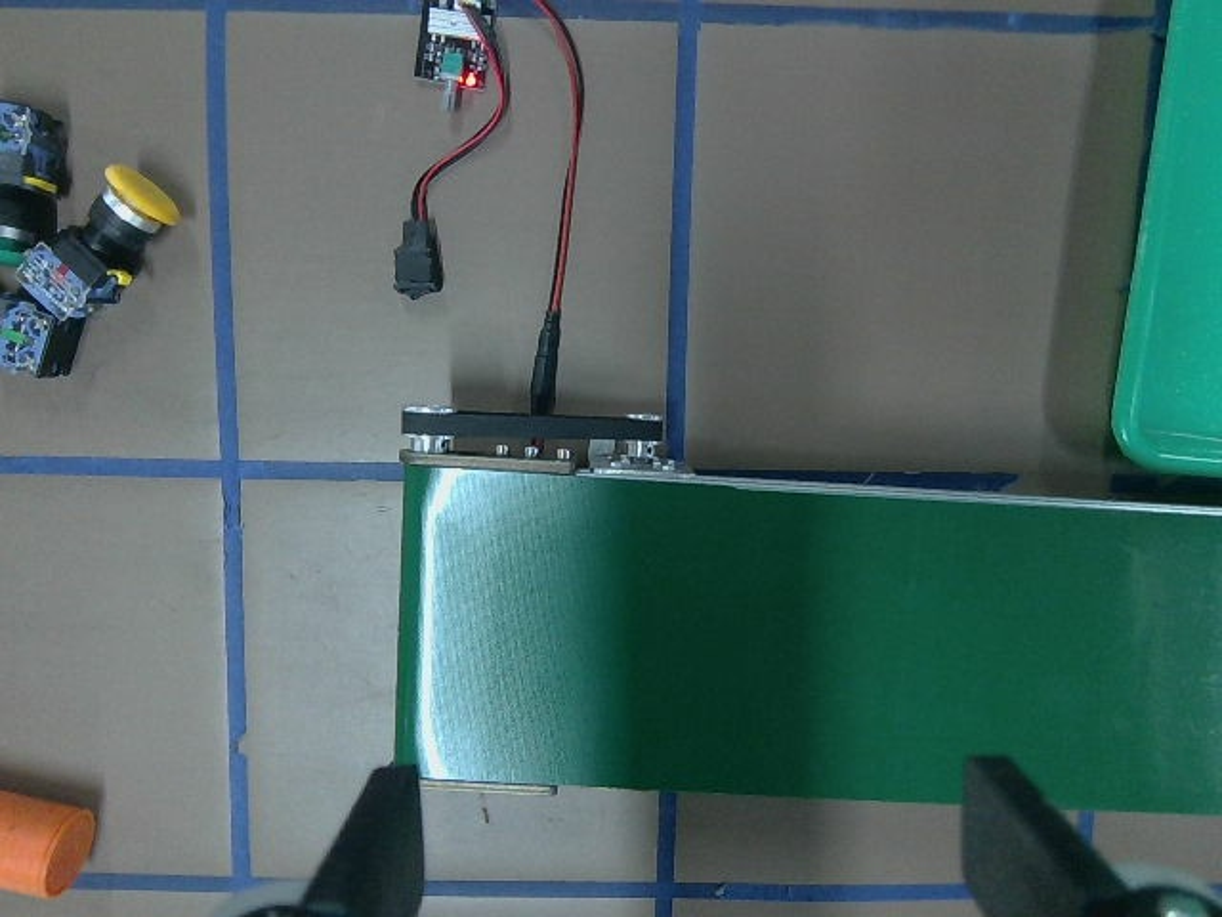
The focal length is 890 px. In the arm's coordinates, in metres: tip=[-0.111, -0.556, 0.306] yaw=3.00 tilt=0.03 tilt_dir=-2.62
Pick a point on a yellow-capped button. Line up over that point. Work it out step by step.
Yellow-capped button: at (138, 191)
Where the gripper would land: (633, 537)
Error right in the image ≈ -0.236 m
Error up in the image ≈ 0.167 m
Image right, in the arm's axes = (cos(yaw), sin(yaw)) = (cos(3.00), sin(3.00)) = (-0.990, 0.141)
Image up, in the arm's axes = (-sin(yaw), cos(yaw)) = (-0.141, -0.990)
Move = error right * image right + error up * image up = -0.236 * (-0.990, 0.141) + 0.167 * (-0.141, -0.990) = (0.210, -0.199) m
Goal = tip + move = (-0.111, -0.556) + (0.210, -0.199) = (0.099, -0.755) m
Distance to move = sqrt(0.210^2 + (-0.199)^2) = 0.289 m
Lined up before the move (within 0.02 m)? 0.289 >= 0.02, so no
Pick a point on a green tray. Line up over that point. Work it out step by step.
Green tray: at (1169, 383)
Where the gripper would land: (633, 537)
Error right in the image ≈ 0.290 m
Error up in the image ≈ 0.067 m
Image right, in the arm's axes = (cos(yaw), sin(yaw)) = (cos(3.00), sin(3.00)) = (-0.990, 0.141)
Image up, in the arm's axes = (-sin(yaw), cos(yaw)) = (-0.141, -0.990)
Move = error right * image right + error up * image up = 0.290 * (-0.990, 0.141) + 0.067 * (-0.141, -0.990) = (-0.297, -0.025) m
Goal = tip + move = (-0.111, -0.556) + (-0.297, -0.025) = (-0.408, -0.581) m
Distance to move = sqrt((-0.297)^2 + (-0.025)^2) = 0.298 m
Lined up before the move (within 0.02 m)? 0.298 >= 0.02, so no
